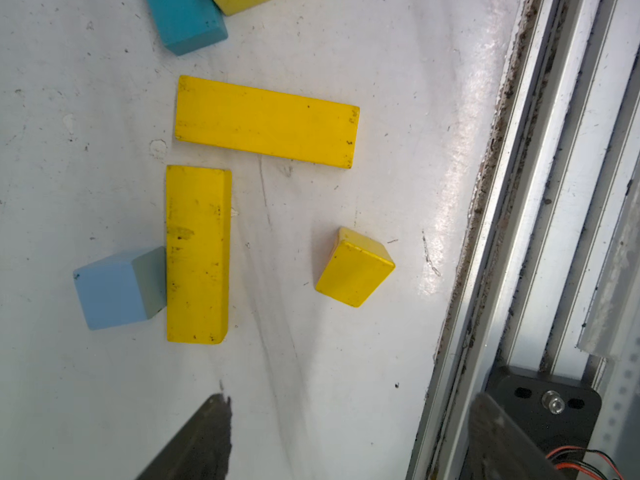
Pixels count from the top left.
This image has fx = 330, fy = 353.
Estimate the distance between the fingertips and the light-blue cube at [119, 290]. I need it in centimetres. Leave out the unit. 12.5
